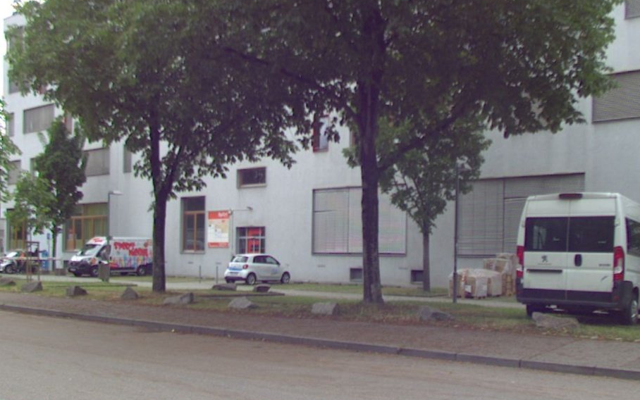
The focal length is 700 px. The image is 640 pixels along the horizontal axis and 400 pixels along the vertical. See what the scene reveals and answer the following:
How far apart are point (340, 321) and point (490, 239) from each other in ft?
59.0

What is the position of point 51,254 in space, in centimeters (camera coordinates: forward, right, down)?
(5299, -2059, 404)

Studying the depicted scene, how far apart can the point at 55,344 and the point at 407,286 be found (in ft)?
75.7

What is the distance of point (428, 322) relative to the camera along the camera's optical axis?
45.5 feet

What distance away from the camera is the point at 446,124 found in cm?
1735

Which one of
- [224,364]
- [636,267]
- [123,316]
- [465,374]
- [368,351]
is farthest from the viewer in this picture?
[123,316]

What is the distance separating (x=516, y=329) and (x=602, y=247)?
2202mm

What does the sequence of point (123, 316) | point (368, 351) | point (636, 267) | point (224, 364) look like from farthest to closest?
point (123, 316) → point (636, 267) → point (368, 351) → point (224, 364)

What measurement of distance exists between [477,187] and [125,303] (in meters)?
17.8

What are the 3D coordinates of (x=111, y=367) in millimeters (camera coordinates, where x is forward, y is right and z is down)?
(9987, -3029, 2380)

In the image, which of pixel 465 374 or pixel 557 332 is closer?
pixel 465 374

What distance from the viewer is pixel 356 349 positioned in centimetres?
1161

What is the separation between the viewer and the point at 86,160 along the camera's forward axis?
4614 centimetres

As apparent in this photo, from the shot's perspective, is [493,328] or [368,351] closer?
[368,351]

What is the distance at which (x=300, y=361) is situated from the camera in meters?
10.5

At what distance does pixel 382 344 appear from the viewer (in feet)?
38.3

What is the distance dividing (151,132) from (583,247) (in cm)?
1318

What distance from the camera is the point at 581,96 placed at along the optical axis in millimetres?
16104

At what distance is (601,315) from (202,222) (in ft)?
114

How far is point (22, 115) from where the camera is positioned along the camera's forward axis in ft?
186

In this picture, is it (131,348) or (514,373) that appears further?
(131,348)

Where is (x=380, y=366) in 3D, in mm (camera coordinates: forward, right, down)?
(10006, 872, 2331)

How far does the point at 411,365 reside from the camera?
10.2 meters
